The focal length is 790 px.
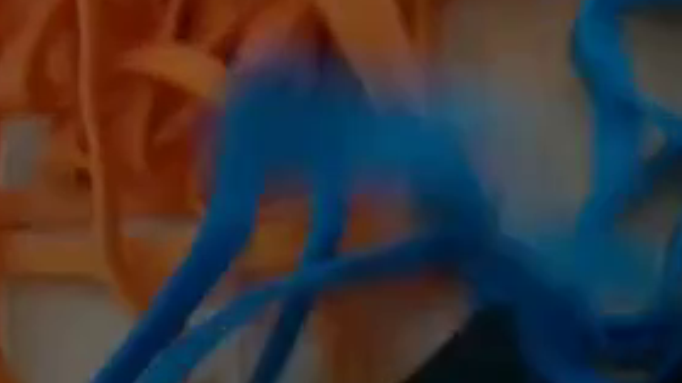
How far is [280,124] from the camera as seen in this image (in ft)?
0.389

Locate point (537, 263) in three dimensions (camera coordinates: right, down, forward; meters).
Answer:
(0.027, 0.010, 0.107)

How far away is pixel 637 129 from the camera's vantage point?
0.112 metres

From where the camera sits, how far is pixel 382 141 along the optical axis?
113 mm

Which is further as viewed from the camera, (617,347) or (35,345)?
(35,345)

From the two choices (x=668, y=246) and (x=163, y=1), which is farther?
(x=163, y=1)

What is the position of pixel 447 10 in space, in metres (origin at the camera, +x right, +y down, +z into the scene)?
(0.018, -0.031, 0.134)

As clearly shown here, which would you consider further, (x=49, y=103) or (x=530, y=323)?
(x=49, y=103)

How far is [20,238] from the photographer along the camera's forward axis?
5.44 inches

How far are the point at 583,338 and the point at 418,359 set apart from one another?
2.4 cm

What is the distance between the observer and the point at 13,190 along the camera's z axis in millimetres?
140

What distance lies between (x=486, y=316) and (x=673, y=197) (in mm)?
36

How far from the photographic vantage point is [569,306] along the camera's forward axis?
101 millimetres

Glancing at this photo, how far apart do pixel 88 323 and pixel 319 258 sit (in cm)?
4.3

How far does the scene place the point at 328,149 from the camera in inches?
4.54

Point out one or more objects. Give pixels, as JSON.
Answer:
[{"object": "orange rubber bands", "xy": [158, 132]}]

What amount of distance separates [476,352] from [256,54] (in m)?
0.060

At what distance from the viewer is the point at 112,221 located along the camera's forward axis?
12.5 cm
